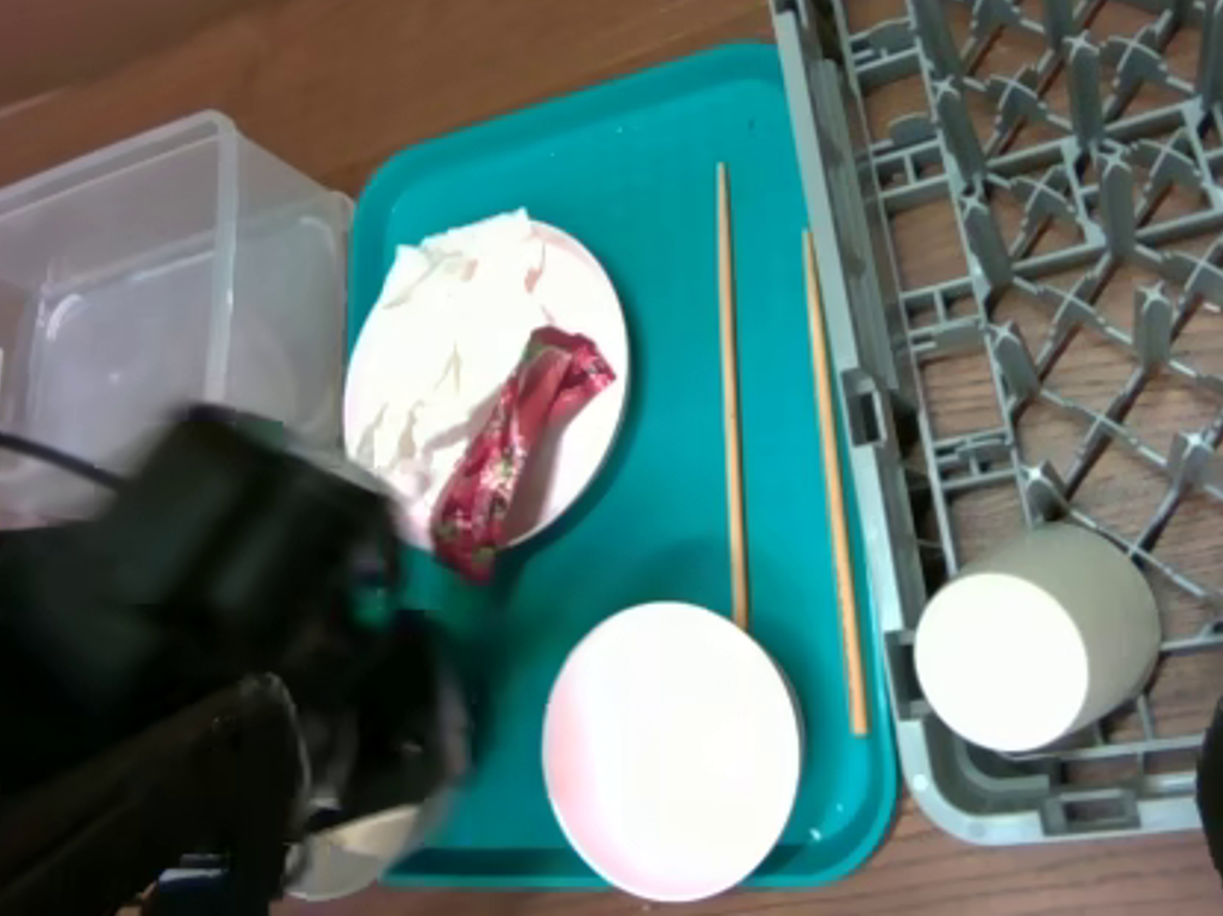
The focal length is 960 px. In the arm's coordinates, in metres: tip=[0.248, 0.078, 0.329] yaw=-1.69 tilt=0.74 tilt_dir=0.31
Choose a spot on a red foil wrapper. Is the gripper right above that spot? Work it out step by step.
Red foil wrapper: at (511, 440)
Where the gripper would land: (1005, 652)
Error right in the picture ≈ -0.242 m
Error up in the picture ≈ 0.094 m
Picture right, in the arm's axes = (cos(yaw), sin(yaw)) = (cos(-1.69), sin(-1.69)) = (-0.119, -0.993)
Picture up, in the arm's axes = (-sin(yaw), cos(yaw)) = (0.993, -0.119)
Move = error right × picture right + error up × picture up = -0.242 × (-0.119, -0.993) + 0.094 × (0.993, -0.119) = (0.122, 0.229) m
New position = tip + move = (0.248, 0.078) + (0.122, 0.229) = (0.370, 0.307) m
Length of the move = √(0.122² + 0.229²) = 0.259 m
Lined up (within 0.02 m)? 0.259 ≥ 0.02, so no
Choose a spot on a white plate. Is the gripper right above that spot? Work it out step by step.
White plate: at (584, 416)
Where the gripper would land: (1005, 652)
Error right in the picture ≈ -0.220 m
Error up in the picture ≈ 0.111 m
Picture right, in the arm's axes = (cos(yaw), sin(yaw)) = (cos(-1.69), sin(-1.69)) = (-0.119, -0.993)
Picture up, in the arm's axes = (-sin(yaw), cos(yaw)) = (0.993, -0.119)
Move = error right × picture right + error up × picture up = -0.220 × (-0.119, -0.993) + 0.111 × (0.993, -0.119) = (0.136, 0.205) m
New position = tip + move = (0.248, 0.078) + (0.136, 0.205) = (0.384, 0.283) m
Length of the move = √(0.136² + 0.205²) = 0.246 m
Lined up (within 0.02 m)? 0.246 ≥ 0.02, so no
